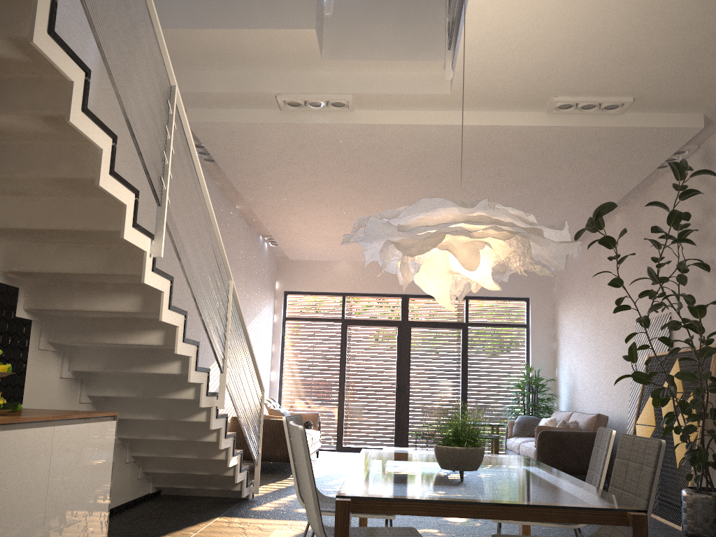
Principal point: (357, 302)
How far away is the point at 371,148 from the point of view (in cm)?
604

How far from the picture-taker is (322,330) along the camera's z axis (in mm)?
11587

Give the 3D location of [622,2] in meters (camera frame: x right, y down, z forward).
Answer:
(1.67, -1.89, 3.90)

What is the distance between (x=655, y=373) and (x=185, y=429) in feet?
13.3

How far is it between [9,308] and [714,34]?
191 inches

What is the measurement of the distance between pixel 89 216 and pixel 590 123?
4215 mm

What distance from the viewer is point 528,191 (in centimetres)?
713

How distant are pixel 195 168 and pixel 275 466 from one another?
573cm

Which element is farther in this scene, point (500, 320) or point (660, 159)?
point (500, 320)

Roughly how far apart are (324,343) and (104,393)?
23.5ft

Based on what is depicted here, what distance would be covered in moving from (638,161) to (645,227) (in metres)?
1.37

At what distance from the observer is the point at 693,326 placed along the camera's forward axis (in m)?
4.90

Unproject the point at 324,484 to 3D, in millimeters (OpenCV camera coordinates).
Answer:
(-381, 2092, 7103)

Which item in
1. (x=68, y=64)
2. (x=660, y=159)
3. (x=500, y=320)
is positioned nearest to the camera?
(x=68, y=64)

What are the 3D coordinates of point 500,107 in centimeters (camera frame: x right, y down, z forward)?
(124, -169, 536)

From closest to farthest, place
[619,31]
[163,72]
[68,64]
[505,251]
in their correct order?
[68,64] < [505,251] < [163,72] < [619,31]

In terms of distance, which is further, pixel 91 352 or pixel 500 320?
pixel 500 320

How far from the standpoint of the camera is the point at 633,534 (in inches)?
77.2

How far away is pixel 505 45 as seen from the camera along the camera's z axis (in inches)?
174

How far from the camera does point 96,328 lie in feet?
13.0

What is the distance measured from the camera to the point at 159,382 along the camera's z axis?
4.47m

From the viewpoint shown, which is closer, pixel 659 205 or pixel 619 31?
pixel 619 31

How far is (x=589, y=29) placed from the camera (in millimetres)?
4200
